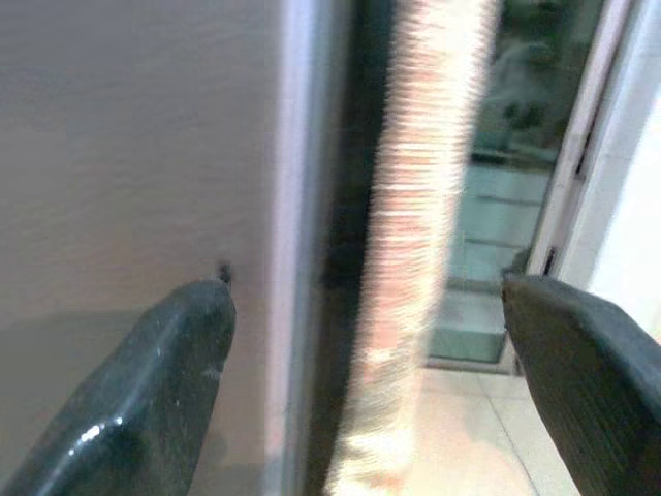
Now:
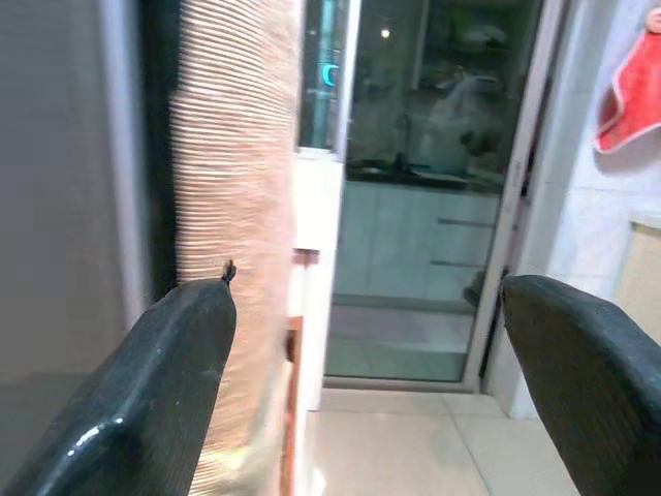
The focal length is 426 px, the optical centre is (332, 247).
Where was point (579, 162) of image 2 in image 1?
[649, 134]
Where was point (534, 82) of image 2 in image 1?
[600, 46]
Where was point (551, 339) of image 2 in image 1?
on the gripper
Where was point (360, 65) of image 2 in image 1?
hidden
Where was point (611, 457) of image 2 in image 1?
on the gripper
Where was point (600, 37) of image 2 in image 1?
out of view
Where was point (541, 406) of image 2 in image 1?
on the gripper
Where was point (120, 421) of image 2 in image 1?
on the gripper
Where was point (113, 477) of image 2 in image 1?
on the gripper
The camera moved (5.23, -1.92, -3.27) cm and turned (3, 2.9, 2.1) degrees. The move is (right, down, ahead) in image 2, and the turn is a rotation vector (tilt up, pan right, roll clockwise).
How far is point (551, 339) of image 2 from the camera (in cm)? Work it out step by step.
In image 1: it moves with the camera, so can't triangulate
Estimated depth ≈ 7.6 cm
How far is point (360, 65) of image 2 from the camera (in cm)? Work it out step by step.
In image 1: hidden, so can't triangulate
Estimated depth ≈ 115.3 cm
